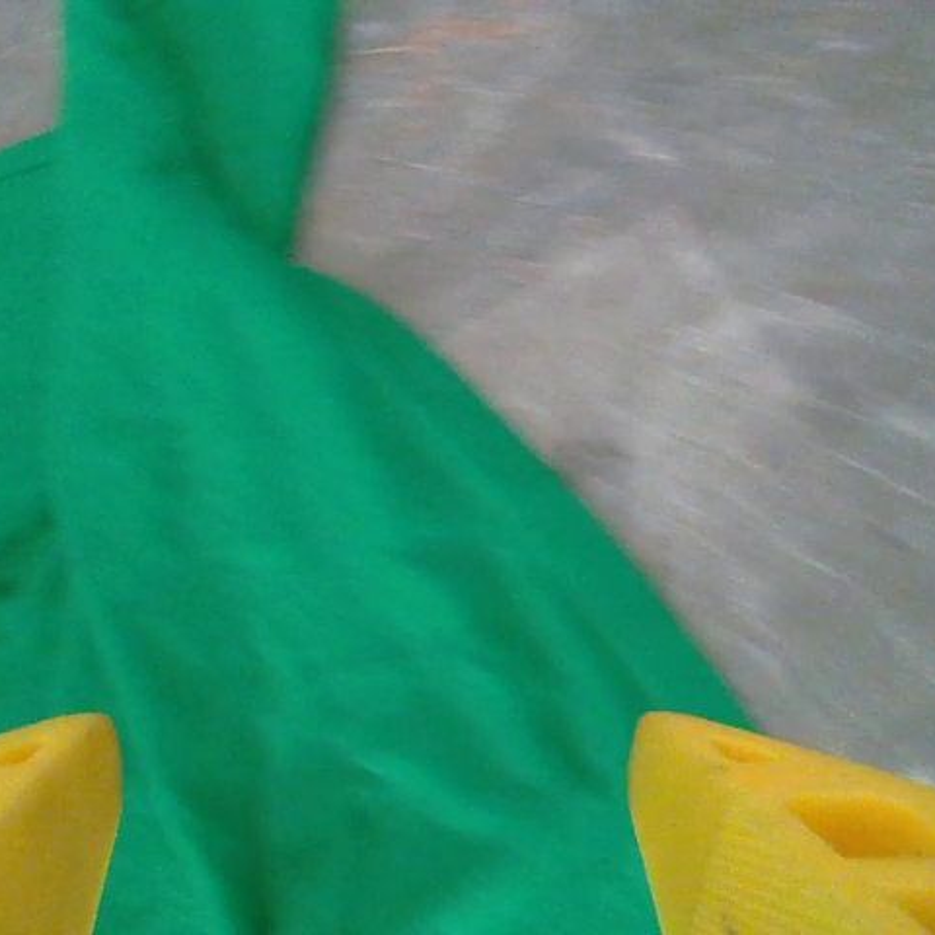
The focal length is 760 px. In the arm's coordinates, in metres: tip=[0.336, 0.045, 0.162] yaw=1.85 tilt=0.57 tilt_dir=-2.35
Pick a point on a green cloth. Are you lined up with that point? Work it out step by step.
Green cloth: pixel (80, 456)
Where the gripper would land: (515, 591)
Offset right in the image ≈ -0.152 m
Offset up in the image ≈ 0.043 m
Image right, in the arm's axes = (cos(yaw), sin(yaw)) = (cos(1.85), sin(1.85)) = (-0.276, 0.961)
Image up, in the arm's axes = (-sin(yaw), cos(yaw)) = (-0.961, -0.276)
Move = offset right × image right + offset up × image up = -0.152 × (-0.276, 0.961) + 0.043 × (-0.961, -0.276) = (0.001, -0.158) m
Target = tip + move = (0.336, 0.045) + (0.001, -0.158) = (0.337, -0.113) m
Length of the move = √(0.001² + (-0.158)²) = 0.158 m
Lined up (within 0.02 m)? 0.158 ≥ 0.02, so no
